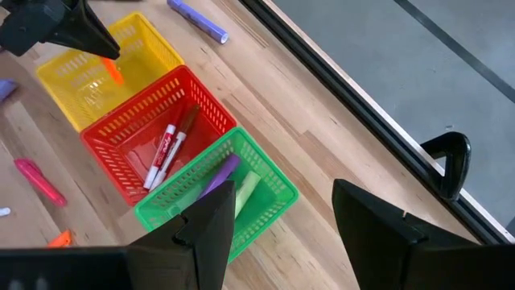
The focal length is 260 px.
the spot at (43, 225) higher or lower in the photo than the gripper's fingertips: lower
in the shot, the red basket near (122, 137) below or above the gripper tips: above
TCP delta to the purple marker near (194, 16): left by 4.6 in, up by 4.0 in, forward by 14.1 in
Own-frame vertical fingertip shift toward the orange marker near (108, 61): up
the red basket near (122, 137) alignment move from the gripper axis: left by 7.8 in, down by 2.3 in
